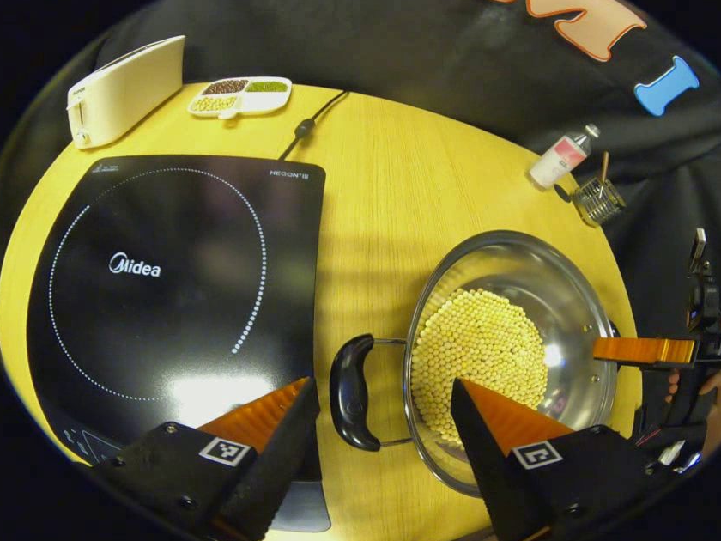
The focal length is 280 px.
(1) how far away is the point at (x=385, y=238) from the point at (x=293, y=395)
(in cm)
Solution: 18.6cm
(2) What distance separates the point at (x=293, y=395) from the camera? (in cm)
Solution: 12.2cm
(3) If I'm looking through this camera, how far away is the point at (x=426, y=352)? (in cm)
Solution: 21.4cm
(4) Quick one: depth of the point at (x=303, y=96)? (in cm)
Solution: 35.7cm
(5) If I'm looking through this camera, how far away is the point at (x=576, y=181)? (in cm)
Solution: 52.4cm
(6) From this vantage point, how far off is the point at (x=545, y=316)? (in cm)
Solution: 24.3cm
